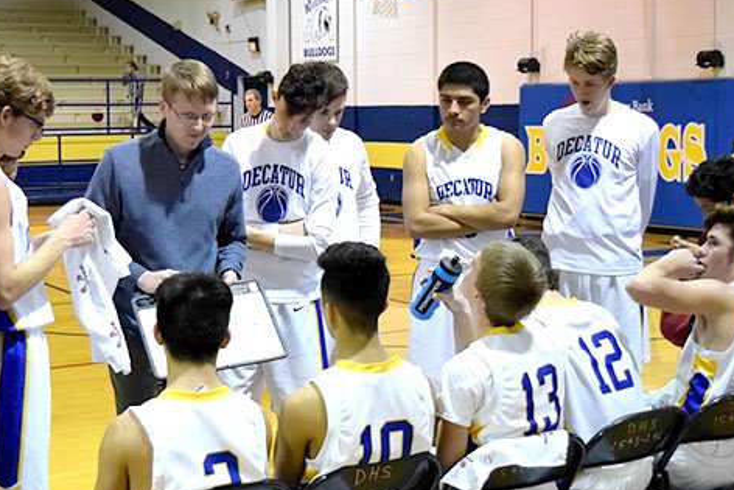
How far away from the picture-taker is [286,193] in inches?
187

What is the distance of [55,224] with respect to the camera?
11.9 feet

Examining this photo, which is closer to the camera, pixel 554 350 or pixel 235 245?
pixel 554 350

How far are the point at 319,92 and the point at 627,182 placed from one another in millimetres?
1510

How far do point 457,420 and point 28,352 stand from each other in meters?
1.19

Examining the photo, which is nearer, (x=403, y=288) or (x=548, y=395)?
(x=548, y=395)

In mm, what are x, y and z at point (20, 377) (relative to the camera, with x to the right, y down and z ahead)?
(-942, 360, 3281)

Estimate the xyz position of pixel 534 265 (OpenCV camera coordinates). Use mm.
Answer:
(462, 56, 3397)

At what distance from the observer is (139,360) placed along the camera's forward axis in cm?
411

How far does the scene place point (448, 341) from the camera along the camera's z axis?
483 centimetres

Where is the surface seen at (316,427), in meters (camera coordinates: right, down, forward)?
(-0.13, 0.46, 3.07)

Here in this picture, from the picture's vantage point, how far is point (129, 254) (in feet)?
13.4

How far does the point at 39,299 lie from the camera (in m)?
3.35

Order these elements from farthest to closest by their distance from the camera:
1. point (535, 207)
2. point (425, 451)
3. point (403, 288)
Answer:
point (535, 207) → point (403, 288) → point (425, 451)

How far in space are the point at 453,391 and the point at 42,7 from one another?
2396cm

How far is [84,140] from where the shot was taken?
1911 centimetres

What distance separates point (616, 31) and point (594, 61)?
33.3 ft

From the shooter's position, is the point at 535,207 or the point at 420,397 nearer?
the point at 420,397

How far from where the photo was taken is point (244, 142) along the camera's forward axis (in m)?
4.75

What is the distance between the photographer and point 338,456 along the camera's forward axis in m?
3.06

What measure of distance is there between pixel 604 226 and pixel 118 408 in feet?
7.19

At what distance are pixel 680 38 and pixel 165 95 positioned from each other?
36.2ft

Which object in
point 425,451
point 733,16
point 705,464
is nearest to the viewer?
point 425,451
